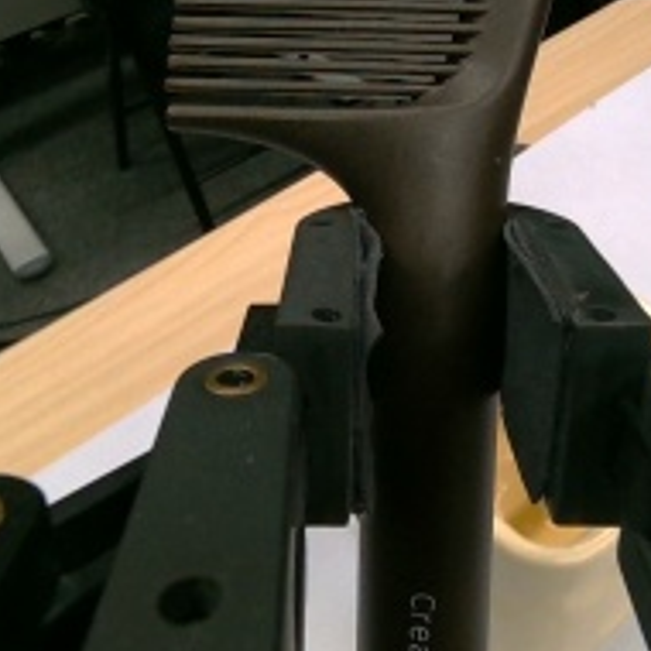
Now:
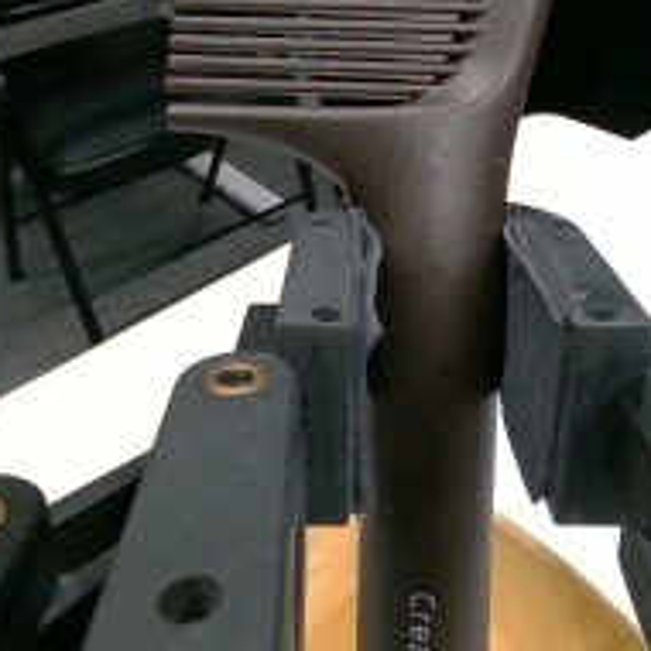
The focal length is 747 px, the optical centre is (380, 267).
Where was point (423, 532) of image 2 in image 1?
moved
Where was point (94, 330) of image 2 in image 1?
[203, 212]
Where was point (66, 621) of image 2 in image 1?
on the gripper
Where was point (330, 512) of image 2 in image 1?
on the gripper
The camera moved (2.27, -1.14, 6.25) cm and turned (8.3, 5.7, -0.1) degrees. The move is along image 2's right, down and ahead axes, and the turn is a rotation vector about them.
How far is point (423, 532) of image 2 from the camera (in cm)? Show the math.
In image 1: it moved, so can't triangulate
Depth ≈ 10.5 cm
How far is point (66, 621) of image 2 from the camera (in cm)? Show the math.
In image 1: it moves with the camera, so can't triangulate
Depth ≈ 6.4 cm
